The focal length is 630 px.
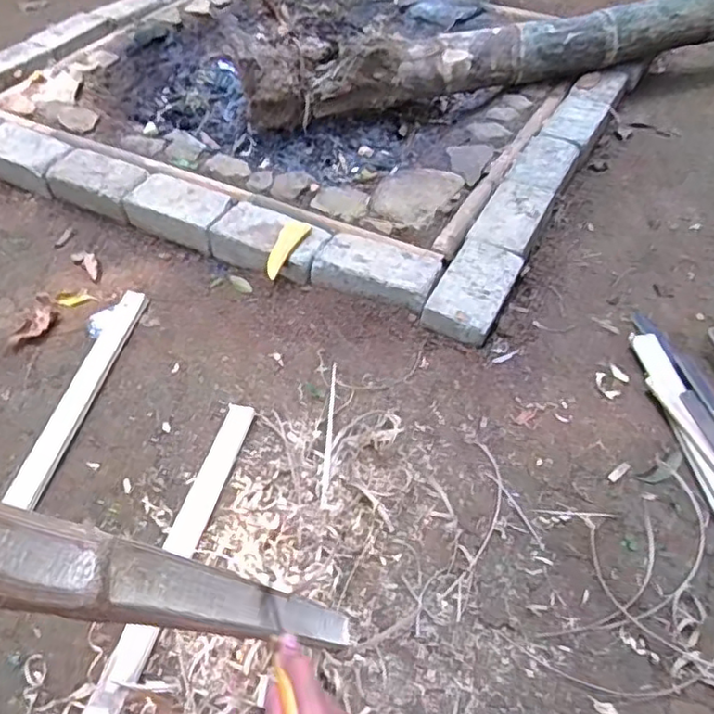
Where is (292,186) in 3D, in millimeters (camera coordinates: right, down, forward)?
(-129, -342, 1264)

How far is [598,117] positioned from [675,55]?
569 mm

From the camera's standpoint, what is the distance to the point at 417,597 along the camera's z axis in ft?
2.44

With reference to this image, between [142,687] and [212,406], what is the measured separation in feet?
1.29

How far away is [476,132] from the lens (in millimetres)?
1431

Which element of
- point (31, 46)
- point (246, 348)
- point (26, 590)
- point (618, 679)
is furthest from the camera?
point (31, 46)

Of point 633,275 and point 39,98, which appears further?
point 39,98

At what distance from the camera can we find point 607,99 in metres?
1.48

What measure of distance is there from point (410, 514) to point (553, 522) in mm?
185

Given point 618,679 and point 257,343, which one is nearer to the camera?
point 618,679

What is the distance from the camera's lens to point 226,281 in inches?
44.86

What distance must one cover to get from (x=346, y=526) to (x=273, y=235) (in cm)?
56.3

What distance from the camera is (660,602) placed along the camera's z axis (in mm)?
740

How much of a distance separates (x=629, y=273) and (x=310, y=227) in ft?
1.94

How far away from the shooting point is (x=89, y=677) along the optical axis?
71.2cm

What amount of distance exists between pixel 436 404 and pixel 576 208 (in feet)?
2.05

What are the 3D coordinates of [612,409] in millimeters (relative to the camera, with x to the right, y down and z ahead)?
(380, 78, 935)

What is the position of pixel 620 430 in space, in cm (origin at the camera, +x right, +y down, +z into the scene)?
(38.0, 10.6, 90.6)

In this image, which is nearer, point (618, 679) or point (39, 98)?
point (618, 679)

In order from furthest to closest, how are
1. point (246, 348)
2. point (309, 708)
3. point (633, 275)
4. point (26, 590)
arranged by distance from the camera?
point (633, 275), point (246, 348), point (309, 708), point (26, 590)

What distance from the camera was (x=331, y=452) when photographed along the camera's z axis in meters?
0.86

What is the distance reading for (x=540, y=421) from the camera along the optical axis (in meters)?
0.92

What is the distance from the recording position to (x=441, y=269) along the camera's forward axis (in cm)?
105.6
